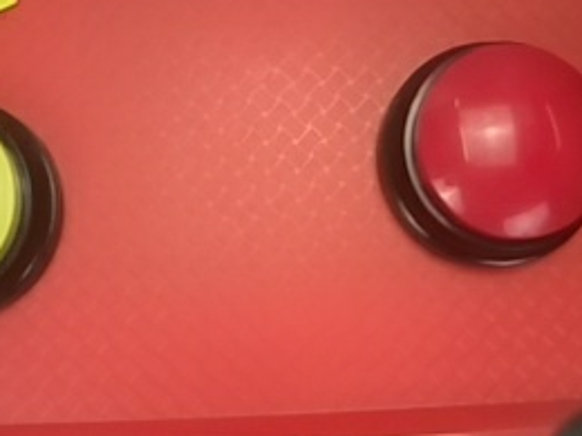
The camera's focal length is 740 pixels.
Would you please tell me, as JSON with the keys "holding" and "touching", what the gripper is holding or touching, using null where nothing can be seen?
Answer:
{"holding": null, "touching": null}
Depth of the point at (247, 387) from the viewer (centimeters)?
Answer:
29.1 centimetres.
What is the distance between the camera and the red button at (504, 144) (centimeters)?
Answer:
27.5 centimetres.
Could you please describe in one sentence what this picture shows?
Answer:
A close view of a textured red surface with a glossy red domed button in a black base at the right and part of a yellow-green button in a black base cut off at the left edge.
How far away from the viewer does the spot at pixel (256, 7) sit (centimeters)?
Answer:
31.4 centimetres.
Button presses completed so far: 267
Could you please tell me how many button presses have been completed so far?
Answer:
267 button presses
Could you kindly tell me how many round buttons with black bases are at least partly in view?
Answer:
Two buttons
